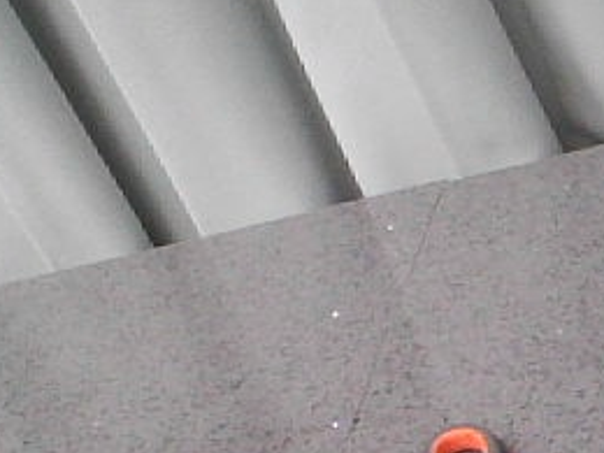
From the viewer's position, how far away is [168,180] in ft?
2.549

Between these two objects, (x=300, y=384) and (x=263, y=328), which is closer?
(x=300, y=384)

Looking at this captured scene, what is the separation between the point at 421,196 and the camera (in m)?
0.687

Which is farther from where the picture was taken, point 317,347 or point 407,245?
point 407,245

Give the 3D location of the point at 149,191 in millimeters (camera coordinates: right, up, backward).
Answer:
(-101, 23, -796)

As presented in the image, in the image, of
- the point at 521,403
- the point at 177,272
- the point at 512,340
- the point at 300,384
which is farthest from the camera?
the point at 177,272

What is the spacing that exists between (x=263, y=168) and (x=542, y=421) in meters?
0.338

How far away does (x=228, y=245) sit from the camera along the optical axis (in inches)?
28.95

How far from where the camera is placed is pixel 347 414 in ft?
1.668

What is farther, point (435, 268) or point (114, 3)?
point (114, 3)

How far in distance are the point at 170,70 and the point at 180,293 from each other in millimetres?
134

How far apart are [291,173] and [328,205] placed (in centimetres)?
3.2

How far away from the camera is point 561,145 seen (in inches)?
27.76

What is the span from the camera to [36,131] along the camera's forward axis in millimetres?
762

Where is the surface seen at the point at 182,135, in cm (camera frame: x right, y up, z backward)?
(-7.3, 5.6, -73.6)

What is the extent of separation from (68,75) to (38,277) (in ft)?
0.474

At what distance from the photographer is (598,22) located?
2.203 feet

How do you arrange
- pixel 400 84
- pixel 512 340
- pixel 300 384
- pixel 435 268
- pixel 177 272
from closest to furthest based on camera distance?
pixel 512 340 → pixel 300 384 → pixel 435 268 → pixel 400 84 → pixel 177 272

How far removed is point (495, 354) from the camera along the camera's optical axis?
50.0 cm

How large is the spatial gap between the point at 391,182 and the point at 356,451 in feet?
0.891

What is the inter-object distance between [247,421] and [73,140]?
11.91 inches

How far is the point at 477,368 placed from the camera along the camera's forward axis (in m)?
0.497

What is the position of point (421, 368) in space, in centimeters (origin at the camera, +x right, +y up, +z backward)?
(5.4, -6.5, -51.6)
